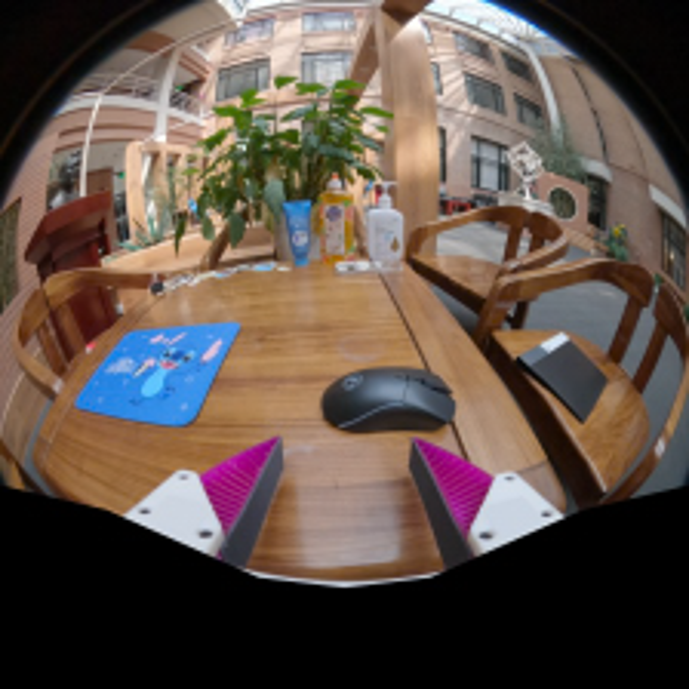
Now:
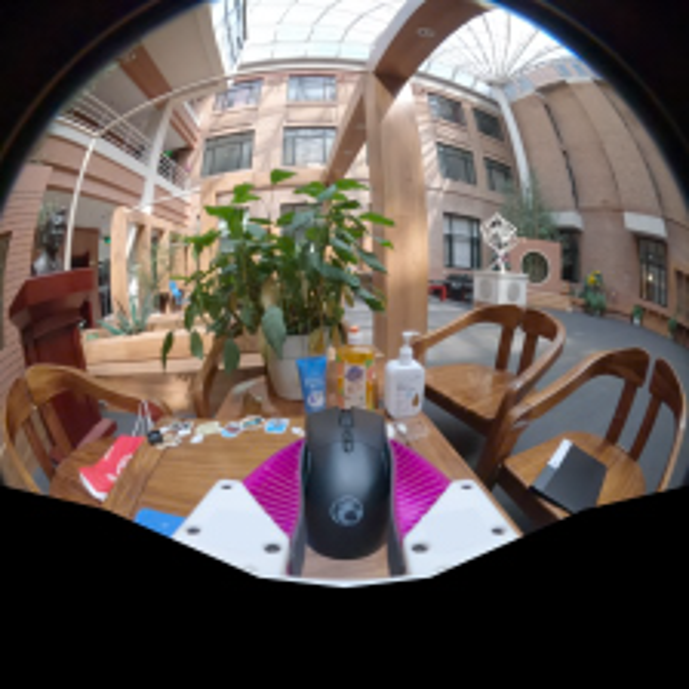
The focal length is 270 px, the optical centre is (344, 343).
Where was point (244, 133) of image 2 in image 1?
[259, 61]
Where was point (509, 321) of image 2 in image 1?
[515, 221]
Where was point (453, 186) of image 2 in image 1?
[481, 112]
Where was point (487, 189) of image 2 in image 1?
[517, 121]
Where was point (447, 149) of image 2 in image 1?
[475, 79]
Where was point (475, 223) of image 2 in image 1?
[503, 149]
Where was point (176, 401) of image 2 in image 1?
hidden
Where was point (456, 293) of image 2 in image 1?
hidden
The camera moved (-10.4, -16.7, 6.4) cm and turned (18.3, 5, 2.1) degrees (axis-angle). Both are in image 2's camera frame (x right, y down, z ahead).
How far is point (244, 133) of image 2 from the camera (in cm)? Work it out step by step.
Match in image 1: (259, 61)
Lens distortion: too large to triangulate
Depth ~ 526.7 cm
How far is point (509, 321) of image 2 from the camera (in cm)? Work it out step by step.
Match in image 1: (515, 221)
Lens distortion: too large to triangulate
Depth ~ 126.8 cm
